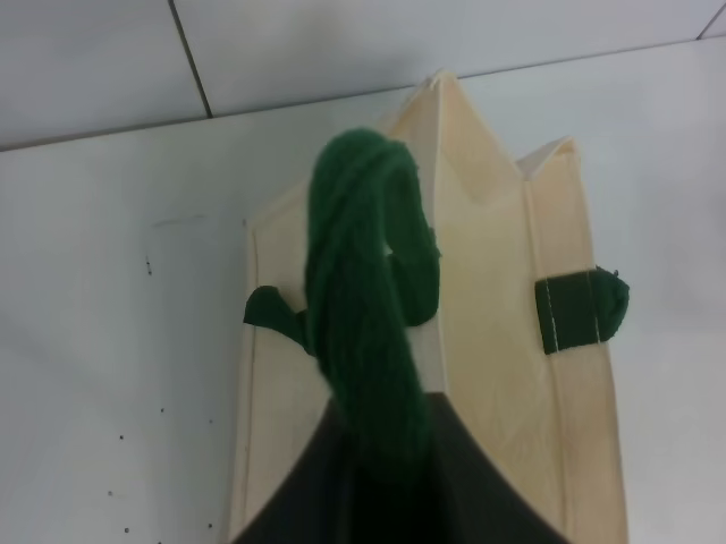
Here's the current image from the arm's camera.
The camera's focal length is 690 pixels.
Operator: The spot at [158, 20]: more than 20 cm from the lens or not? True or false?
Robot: true
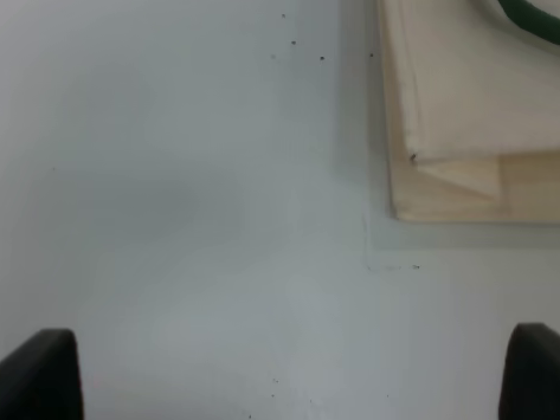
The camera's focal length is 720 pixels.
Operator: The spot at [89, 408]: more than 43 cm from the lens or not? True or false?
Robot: false
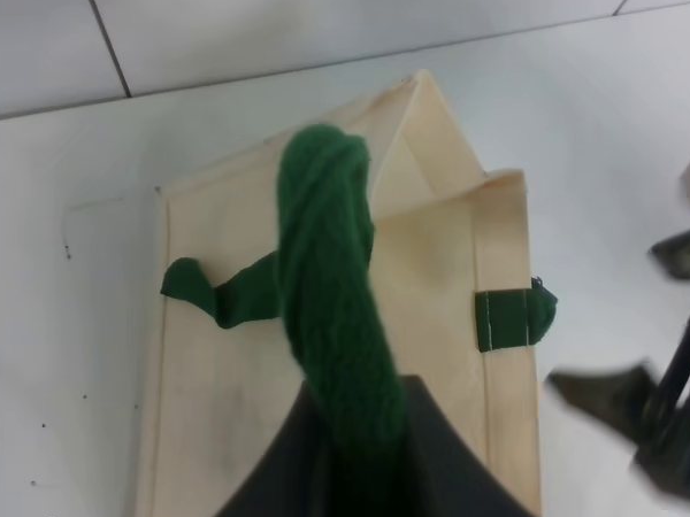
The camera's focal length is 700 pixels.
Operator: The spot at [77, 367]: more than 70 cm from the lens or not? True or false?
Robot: false
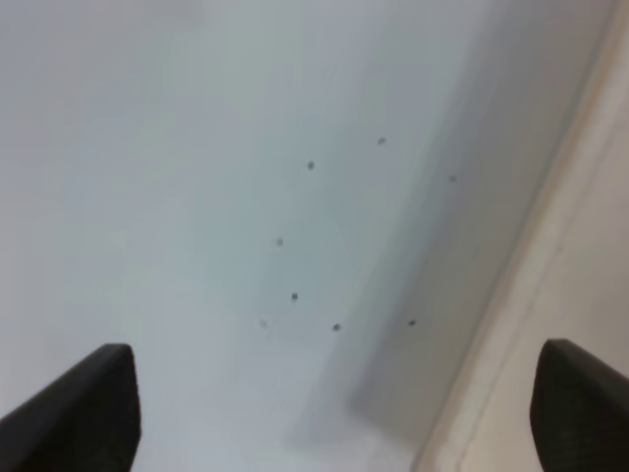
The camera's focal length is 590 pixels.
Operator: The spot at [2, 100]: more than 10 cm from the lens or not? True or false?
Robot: true
